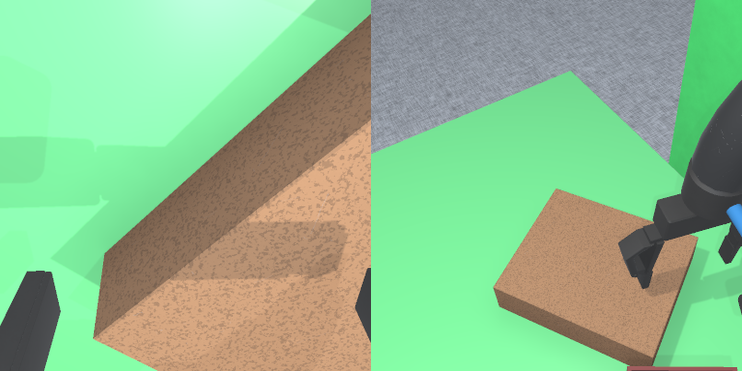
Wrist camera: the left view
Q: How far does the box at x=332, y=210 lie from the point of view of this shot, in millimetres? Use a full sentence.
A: The photo places the box at x=332, y=210 at a depth of 139mm.
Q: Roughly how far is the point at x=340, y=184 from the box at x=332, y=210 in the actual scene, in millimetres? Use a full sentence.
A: The segment joining the point at x=340, y=184 and the box at x=332, y=210 has a length of 10mm.
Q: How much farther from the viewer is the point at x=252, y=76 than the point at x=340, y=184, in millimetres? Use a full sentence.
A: From the viewpoint, the point at x=252, y=76 is farther than the point at x=340, y=184 by approximately 33mm.
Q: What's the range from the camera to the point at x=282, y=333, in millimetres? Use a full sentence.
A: The depth of the point at x=282, y=333 is 173mm.
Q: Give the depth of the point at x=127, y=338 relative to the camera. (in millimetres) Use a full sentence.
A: Seen from the camera, the point at x=127, y=338 lies at a depth of 169mm.
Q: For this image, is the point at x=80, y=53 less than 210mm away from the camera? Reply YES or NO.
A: YES
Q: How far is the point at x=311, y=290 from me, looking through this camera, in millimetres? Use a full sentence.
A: In camera coordinates, the point at x=311, y=290 has a depth of 159mm.
